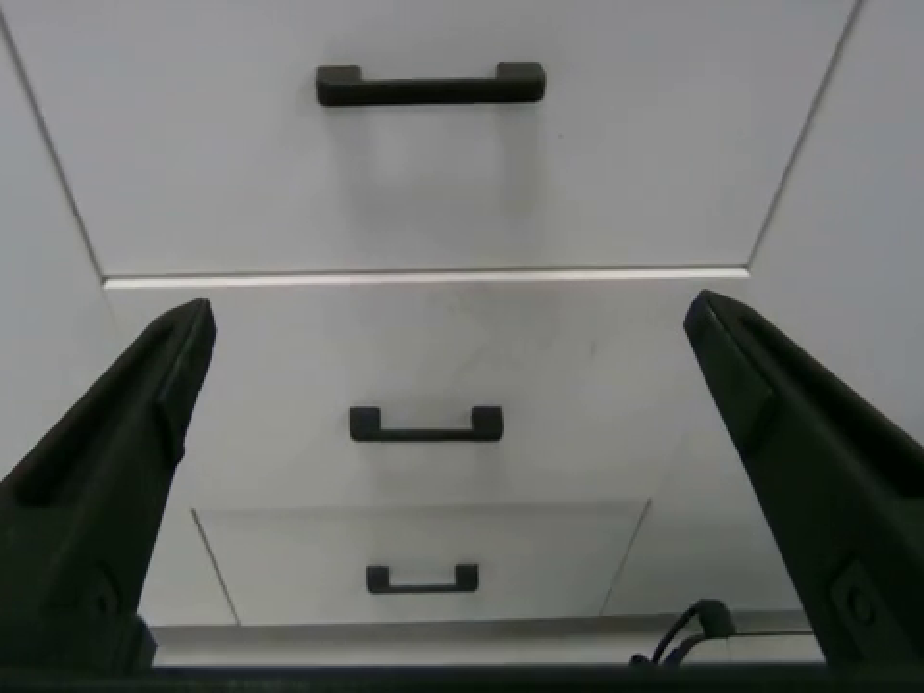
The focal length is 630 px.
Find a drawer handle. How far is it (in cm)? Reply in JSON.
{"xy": [516, 83], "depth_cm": 27.6}
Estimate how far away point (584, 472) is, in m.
0.475
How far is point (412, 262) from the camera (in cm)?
35.3
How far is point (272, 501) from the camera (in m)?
0.484
